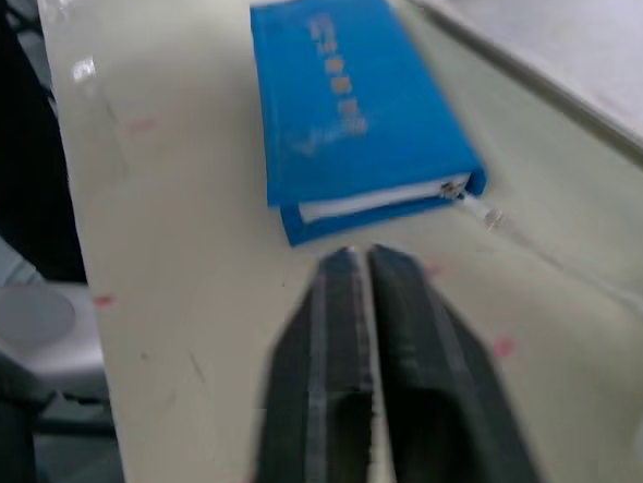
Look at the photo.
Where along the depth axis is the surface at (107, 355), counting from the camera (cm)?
16.3 centimetres from the camera.
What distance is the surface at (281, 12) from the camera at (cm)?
Looks like 24.2 centimetres.
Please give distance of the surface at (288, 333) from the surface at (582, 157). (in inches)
Roughly 6.5 inches.
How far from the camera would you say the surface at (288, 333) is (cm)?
Maybe 7.0 centimetres.
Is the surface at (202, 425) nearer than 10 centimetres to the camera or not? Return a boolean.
False
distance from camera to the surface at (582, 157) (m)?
Around 0.179 metres.
